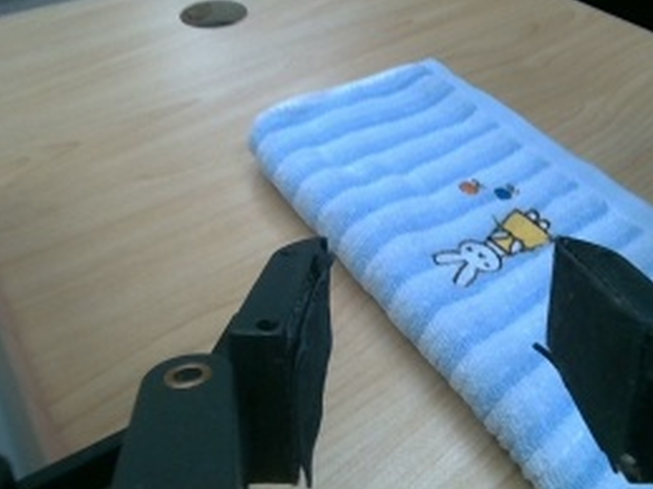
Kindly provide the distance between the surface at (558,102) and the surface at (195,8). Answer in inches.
10.9 inches
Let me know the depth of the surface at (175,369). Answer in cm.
7.0 centimetres
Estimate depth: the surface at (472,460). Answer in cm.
17.9 centimetres
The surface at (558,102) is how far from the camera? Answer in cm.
32.4 centimetres
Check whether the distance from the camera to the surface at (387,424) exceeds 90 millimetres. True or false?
True
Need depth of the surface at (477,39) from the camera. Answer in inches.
15.1 inches
